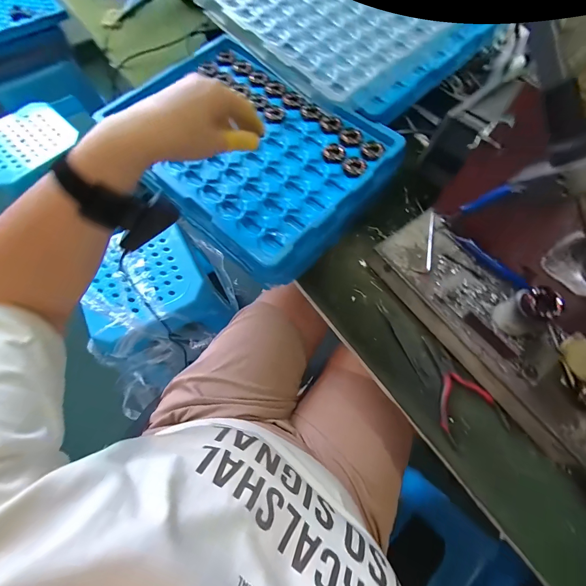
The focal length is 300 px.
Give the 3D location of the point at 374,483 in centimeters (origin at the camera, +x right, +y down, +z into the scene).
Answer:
(11.8, 27.7, 43.1)

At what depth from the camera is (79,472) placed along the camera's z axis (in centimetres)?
18.3

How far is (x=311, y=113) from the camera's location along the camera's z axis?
440 mm

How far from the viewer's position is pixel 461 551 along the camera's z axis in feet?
1.90

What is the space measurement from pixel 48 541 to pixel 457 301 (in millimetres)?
371

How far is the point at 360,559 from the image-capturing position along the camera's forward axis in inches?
9.77

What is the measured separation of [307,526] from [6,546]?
195 mm

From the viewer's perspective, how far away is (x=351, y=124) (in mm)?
427

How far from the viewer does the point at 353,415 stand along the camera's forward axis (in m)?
0.46

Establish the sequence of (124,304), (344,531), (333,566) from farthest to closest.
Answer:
1. (124,304)
2. (344,531)
3. (333,566)

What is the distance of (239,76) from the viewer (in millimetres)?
477

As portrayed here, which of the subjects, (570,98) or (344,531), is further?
(344,531)

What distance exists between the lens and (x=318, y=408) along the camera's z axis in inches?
18.99

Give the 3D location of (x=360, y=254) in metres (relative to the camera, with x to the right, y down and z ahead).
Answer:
(0.096, -0.054, 0.421)

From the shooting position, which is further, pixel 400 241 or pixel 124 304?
pixel 124 304

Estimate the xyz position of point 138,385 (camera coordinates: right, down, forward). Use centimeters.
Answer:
(-46.1, 27.7, 88.6)

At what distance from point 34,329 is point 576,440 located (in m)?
0.49

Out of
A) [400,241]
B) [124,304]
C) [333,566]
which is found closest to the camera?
[333,566]

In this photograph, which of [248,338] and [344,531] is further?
[248,338]

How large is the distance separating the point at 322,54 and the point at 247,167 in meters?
0.22

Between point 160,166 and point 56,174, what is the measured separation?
0.572ft

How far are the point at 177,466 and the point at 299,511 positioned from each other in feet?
0.36

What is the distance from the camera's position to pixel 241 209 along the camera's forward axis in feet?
1.26
